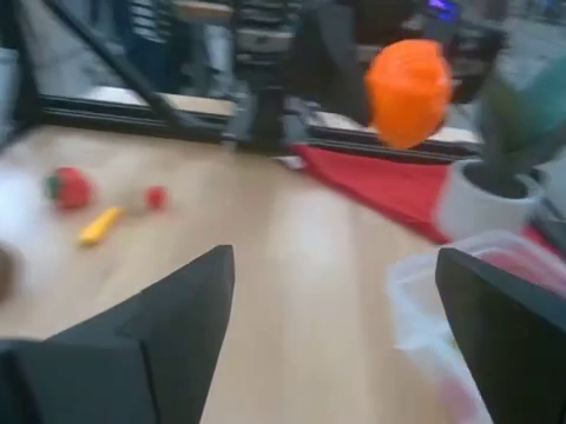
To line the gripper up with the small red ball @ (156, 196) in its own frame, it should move 17.9 cm to the left and 8.7 cm down.
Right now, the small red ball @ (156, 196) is 37.9 cm from the gripper tips.
